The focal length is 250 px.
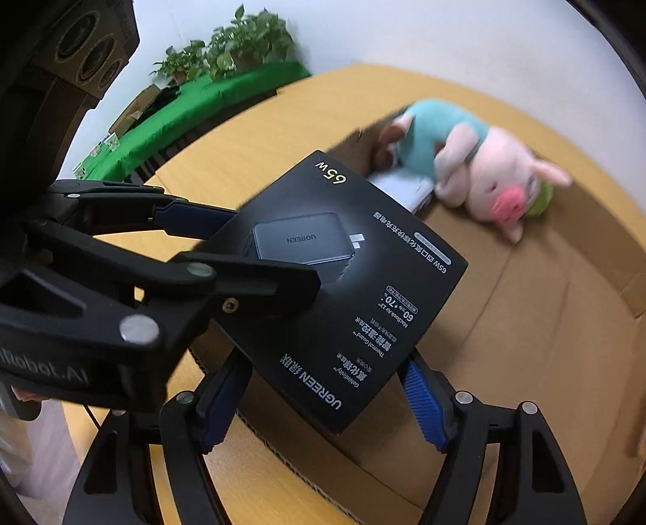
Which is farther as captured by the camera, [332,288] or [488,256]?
[488,256]

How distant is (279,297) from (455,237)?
186 millimetres

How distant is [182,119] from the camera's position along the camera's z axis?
2.068 feet

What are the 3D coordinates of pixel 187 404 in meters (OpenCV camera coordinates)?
(-0.048, 0.044, 0.070)

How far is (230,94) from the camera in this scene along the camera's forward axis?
2.249ft

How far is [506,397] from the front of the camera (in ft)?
0.441

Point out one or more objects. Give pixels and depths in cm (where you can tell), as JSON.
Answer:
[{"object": "open cardboard box", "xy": [525, 323], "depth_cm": 15.7}, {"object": "round wooden table", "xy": [282, 113], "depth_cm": 40.9}, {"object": "black charger box", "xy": [343, 282], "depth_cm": 10.7}, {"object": "plush pig", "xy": [484, 170]}]

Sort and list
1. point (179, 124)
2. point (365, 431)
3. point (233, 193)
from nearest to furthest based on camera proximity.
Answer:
point (365, 431), point (233, 193), point (179, 124)

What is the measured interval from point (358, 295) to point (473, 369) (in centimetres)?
12.1

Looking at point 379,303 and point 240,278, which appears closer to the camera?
point 240,278

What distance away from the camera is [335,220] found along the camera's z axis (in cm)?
11.3

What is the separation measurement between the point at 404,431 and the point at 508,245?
0.194 m

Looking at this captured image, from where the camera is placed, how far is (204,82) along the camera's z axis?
0.872 meters

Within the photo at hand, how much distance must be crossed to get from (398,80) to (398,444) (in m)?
0.722

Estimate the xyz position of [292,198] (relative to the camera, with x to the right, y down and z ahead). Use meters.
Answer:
(-0.015, -0.041, 0.119)

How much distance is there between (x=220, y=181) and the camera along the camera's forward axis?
318 mm

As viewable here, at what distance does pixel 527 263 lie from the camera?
0.594ft

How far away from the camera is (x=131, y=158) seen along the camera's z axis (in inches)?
22.75
